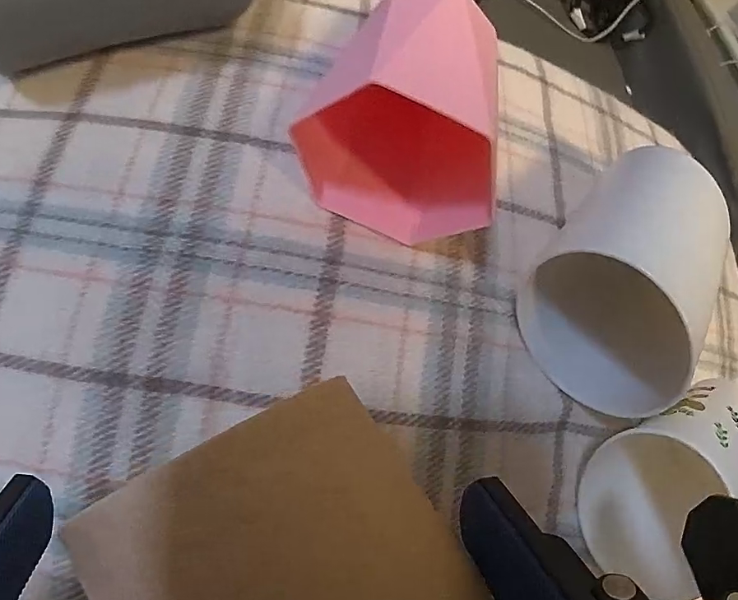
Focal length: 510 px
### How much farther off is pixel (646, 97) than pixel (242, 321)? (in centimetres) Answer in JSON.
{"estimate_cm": 52.4}

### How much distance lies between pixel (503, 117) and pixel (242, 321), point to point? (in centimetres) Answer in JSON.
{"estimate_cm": 16.4}

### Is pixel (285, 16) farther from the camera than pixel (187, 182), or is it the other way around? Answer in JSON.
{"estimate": "pixel (285, 16)"}

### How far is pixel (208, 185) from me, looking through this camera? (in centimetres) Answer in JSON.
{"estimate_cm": 16.3}

